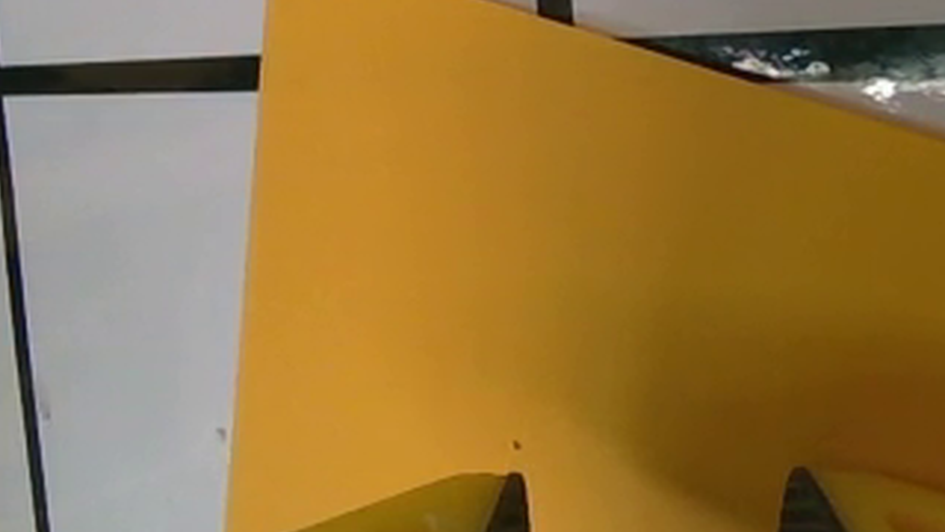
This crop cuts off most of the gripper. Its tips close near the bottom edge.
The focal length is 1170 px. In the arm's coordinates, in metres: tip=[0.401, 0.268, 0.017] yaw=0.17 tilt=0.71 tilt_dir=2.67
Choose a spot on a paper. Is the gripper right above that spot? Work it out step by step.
Paper: at (701, 267)
Going straight down, the gripper lands at: (709, 500)
Offset right in the picture ≈ 0.000 m
Offset up in the picture ≈ 0.020 m
Picture right, in the arm's axes = (cos(yaw), sin(yaw)) = (cos(0.17), sin(0.17)) = (0.986, 0.169)
Picture up, in the arm's axes = (-sin(yaw), cos(yaw)) = (-0.169, 0.986)
Move = offset right × picture right + offset up × picture up = 0.000 × (0.986, 0.169) + 0.020 × (-0.169, 0.986) = (-0.003, 0.020) m
Goal = tip + move = (0.401, 0.268) + (-0.003, 0.020) = (0.398, 0.288) m
Distance to move = √((-0.003)² + 0.020²) = 0.02022 m
Lined up (within 0.02 m)? 0.02022 ≥ 0.02, so no
